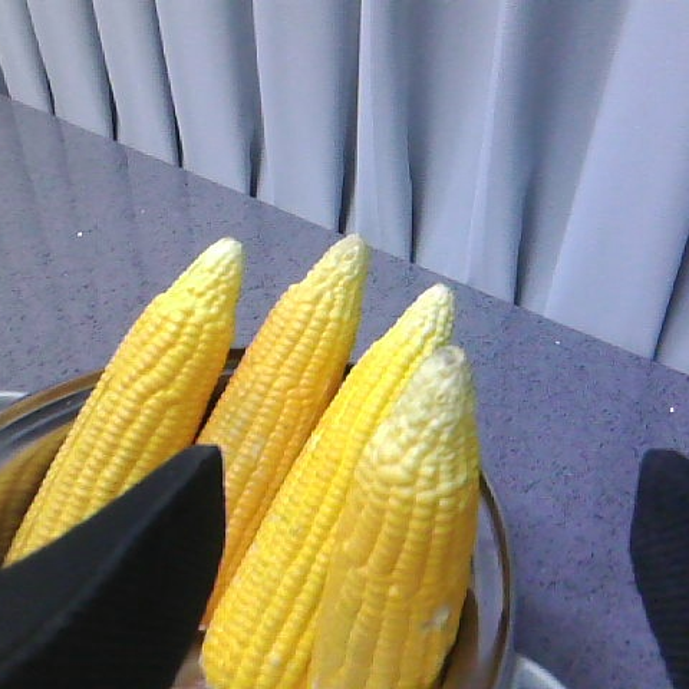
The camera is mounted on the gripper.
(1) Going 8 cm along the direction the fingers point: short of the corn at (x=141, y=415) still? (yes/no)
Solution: Yes
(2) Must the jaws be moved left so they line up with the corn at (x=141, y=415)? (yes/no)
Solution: Yes
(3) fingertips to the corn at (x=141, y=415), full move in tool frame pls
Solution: Left by 11.7 cm, down by 6.7 cm, forward by 15.6 cm
